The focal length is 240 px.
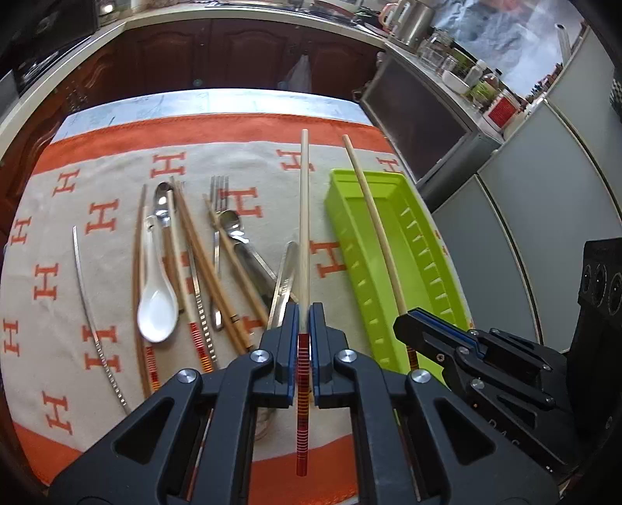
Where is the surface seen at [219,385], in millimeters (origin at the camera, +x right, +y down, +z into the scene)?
(-29, 49, 68)

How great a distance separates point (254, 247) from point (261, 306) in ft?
0.209

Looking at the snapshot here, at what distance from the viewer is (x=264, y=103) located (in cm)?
38.1

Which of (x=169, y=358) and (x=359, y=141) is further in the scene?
(x=359, y=141)

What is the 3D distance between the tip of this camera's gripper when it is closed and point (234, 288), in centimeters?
11.1

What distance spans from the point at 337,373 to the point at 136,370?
0.193 meters

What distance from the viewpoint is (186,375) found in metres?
0.065

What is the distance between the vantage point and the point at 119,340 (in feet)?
0.522

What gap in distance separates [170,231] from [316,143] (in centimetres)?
25.3

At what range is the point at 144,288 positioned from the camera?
189mm

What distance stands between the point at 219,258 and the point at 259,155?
0.159 meters

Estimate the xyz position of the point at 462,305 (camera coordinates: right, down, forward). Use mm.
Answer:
(183, 71, 227)

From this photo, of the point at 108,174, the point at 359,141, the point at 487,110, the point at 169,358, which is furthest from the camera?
the point at 487,110

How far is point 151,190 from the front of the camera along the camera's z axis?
238 millimetres

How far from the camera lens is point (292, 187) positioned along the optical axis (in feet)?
0.971

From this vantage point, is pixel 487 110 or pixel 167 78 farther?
pixel 167 78

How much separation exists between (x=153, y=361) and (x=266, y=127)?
344 millimetres

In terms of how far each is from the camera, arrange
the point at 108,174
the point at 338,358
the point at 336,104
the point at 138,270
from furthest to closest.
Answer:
the point at 336,104
the point at 108,174
the point at 138,270
the point at 338,358

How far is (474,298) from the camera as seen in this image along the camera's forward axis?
56.4 cm

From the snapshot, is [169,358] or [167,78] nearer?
[169,358]

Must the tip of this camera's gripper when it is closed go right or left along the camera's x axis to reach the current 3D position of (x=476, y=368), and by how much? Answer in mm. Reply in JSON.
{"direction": "right", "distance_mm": 79}

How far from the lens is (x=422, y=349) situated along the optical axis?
120 mm

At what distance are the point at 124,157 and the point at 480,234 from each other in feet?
2.666

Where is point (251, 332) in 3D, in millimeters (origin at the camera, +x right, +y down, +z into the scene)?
(-49, 80, 204)

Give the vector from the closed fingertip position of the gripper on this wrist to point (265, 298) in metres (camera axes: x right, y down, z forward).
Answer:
(-0.036, 0.016, 0.085)

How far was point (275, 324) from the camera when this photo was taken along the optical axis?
20.3 centimetres

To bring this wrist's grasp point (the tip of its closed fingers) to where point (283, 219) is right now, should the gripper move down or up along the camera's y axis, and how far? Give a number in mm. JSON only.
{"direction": "up", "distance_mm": 62}
